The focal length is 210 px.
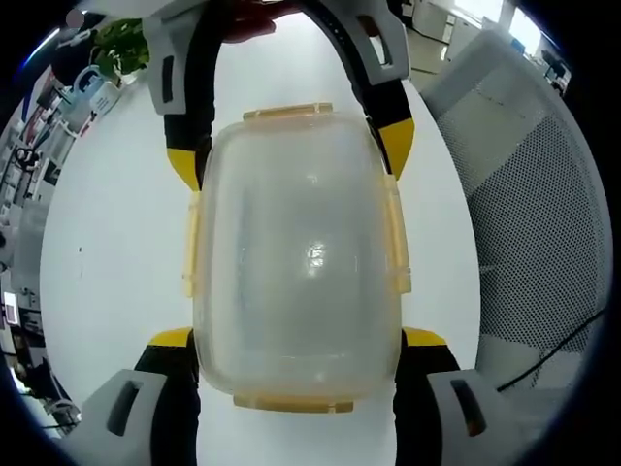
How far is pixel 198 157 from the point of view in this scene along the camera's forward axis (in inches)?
4.21

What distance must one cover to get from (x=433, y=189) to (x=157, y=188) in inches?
12.47

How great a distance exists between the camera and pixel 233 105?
0.229 m

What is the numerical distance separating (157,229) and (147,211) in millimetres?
37

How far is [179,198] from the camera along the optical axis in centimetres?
19.8

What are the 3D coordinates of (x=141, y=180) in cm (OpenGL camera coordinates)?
(-23.7, 7.9, -21.6)

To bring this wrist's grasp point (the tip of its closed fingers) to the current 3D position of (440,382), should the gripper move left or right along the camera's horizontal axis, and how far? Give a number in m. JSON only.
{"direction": "right", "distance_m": 0.052}

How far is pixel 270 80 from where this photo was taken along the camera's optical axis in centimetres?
23.7

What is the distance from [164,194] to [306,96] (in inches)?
8.41

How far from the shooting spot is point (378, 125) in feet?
0.298

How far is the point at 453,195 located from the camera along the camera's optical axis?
0.169 m

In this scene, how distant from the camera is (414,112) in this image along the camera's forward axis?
0.200 metres

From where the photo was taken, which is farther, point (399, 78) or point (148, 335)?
point (148, 335)

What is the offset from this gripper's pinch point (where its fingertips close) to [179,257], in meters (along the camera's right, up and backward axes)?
(-0.127, 0.028, -0.055)

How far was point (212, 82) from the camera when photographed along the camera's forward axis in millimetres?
81

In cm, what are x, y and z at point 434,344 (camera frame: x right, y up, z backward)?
(6.2, -5.3, -7.5)

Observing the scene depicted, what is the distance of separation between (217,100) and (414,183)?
0.945ft

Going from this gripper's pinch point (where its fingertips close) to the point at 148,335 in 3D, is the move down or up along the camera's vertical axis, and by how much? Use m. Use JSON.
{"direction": "down", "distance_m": 0.063}

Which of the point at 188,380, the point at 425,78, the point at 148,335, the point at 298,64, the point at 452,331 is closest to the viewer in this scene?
the point at 188,380

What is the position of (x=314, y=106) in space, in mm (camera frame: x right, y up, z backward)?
(6, 90, -123)

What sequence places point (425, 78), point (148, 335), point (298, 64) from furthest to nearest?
point (298, 64), point (425, 78), point (148, 335)

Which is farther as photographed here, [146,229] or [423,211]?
[146,229]

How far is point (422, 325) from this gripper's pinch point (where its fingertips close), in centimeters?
10.7

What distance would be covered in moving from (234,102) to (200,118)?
7.48 inches

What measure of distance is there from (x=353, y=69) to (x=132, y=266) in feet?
0.940

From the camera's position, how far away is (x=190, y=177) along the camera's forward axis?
114 mm

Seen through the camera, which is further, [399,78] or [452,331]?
[452,331]
